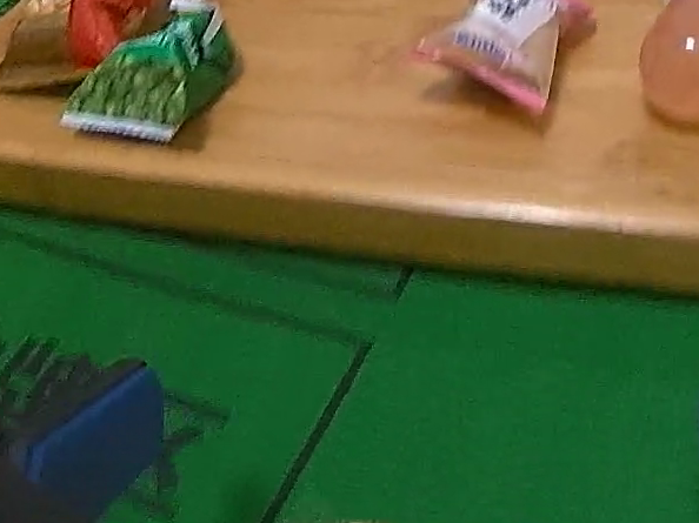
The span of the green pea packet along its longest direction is 55 mm.
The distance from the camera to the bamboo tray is 267 mm.
